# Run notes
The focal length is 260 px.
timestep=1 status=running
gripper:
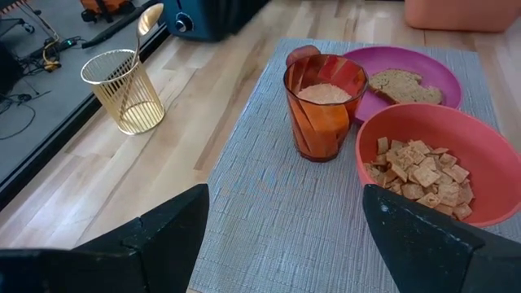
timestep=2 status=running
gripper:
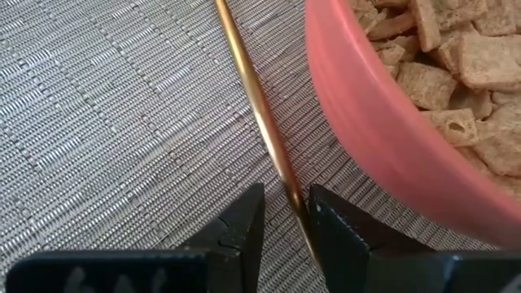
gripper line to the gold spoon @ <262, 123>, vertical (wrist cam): 1.1 inches up.
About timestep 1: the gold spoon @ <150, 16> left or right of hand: Left.
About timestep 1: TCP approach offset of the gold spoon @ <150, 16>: 10.4 inches.
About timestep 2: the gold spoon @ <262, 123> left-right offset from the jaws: 0.4 inches left.
